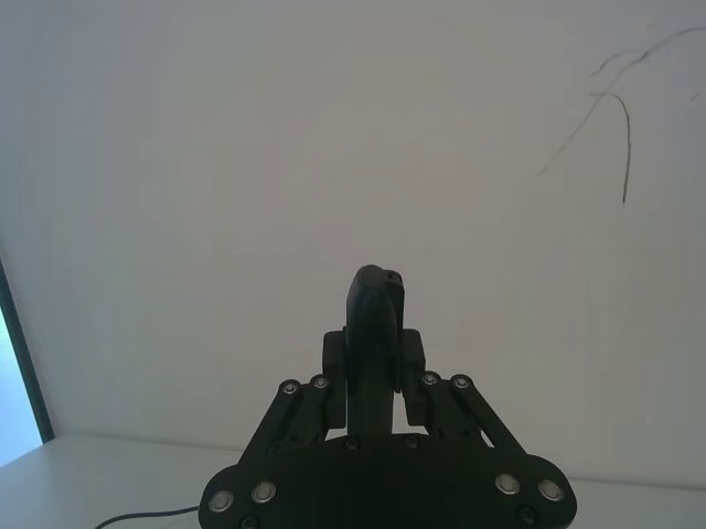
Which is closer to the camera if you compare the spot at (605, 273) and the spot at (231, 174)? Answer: spot at (605, 273)
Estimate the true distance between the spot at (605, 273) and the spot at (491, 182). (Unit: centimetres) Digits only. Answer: 15.5
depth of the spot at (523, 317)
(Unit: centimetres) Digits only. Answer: 49.5
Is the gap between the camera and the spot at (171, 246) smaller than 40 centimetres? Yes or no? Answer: no
